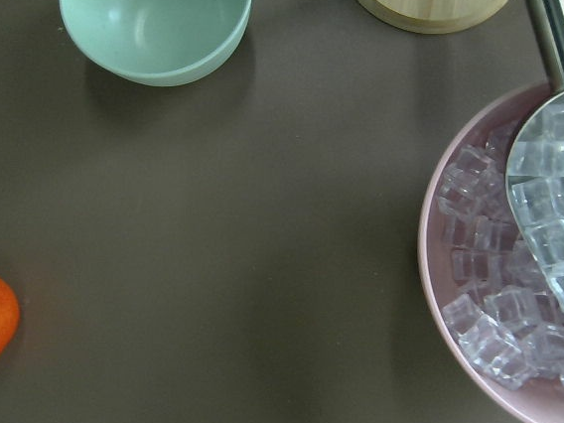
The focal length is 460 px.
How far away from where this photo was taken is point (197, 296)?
1.131 ft

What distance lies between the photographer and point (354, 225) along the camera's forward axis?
13.58 inches

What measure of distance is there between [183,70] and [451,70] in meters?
0.21

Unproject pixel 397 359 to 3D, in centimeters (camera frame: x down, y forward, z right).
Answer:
(10.7, 32.8, 8.4)

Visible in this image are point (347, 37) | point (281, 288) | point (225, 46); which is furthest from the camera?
point (347, 37)

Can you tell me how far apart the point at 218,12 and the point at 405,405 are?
326mm

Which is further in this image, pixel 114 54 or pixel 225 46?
pixel 114 54

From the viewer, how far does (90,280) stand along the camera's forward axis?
35.2 cm

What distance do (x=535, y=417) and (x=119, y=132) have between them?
1.113ft

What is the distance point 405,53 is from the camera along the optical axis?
1.192ft

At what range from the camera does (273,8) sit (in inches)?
14.83

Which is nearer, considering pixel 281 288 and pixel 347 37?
pixel 281 288

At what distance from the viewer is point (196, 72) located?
0.32 m

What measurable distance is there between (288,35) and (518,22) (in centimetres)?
18.5

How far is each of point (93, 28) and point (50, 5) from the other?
8.1 cm

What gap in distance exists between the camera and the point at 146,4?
0.37 m

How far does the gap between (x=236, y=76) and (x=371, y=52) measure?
0.11 meters

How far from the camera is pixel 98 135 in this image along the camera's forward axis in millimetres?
369

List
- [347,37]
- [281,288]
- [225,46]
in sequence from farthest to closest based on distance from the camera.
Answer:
[347,37], [281,288], [225,46]

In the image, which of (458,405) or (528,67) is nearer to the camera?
(458,405)

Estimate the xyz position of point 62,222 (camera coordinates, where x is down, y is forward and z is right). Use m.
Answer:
(0.009, 0.360, -0.170)

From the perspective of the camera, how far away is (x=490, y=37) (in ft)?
1.18

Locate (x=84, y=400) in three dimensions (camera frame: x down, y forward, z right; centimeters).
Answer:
(13.8, 33.8, -14.4)
